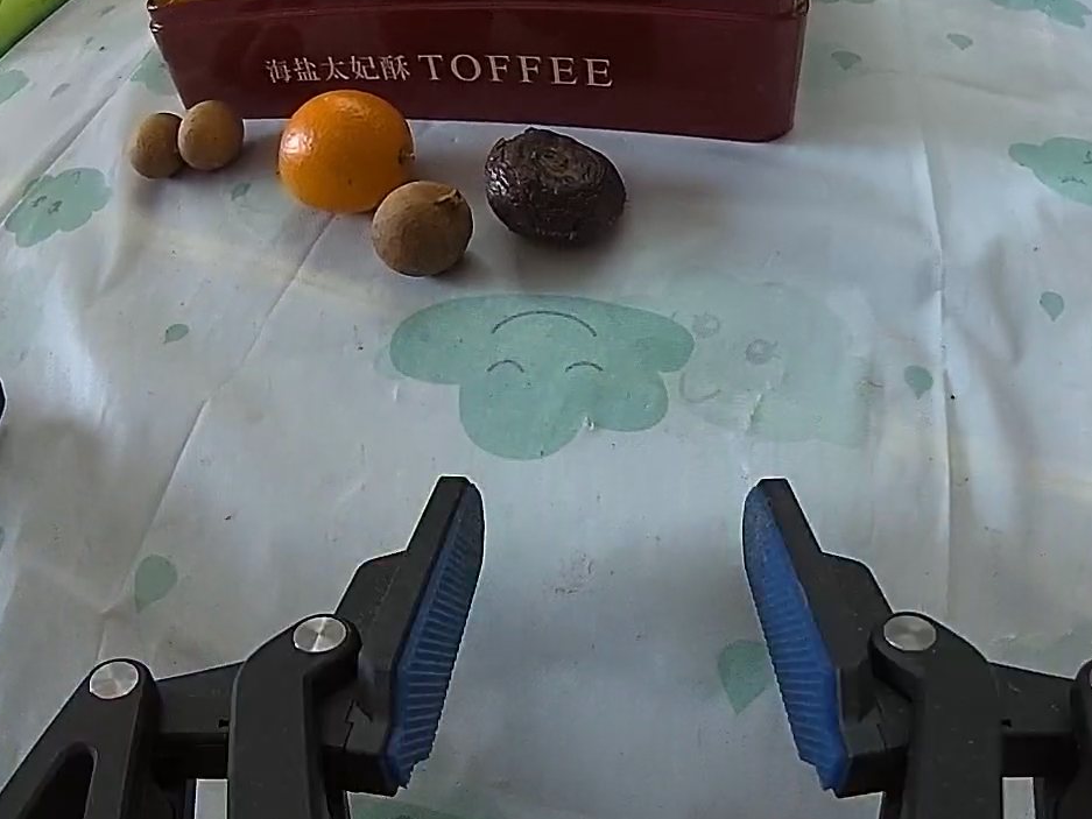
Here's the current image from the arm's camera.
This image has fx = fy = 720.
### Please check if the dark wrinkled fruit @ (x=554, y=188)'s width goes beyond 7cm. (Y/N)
N

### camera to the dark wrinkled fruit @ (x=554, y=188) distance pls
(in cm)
Around 17.3cm

